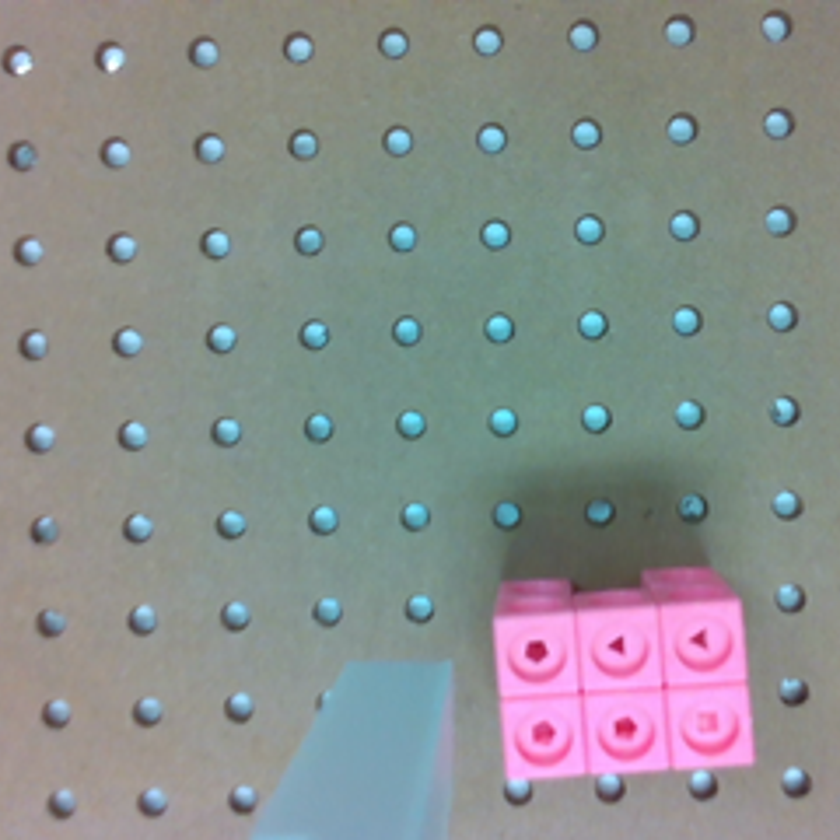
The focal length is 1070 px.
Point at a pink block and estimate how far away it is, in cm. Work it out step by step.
Pixel: (708, 719)
Edge pixels: (669, 731), (749, 724)
Size in the image = √((749 - 669)² + (731 - 724)²) = 80 px
True size ≈ 1.9 cm
Depth = focal length · true size / size in the image = 1070 · 1.9 / 80 = 25.4 cm
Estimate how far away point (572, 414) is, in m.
0.288
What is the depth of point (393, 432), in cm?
28.9
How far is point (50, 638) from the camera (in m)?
0.293
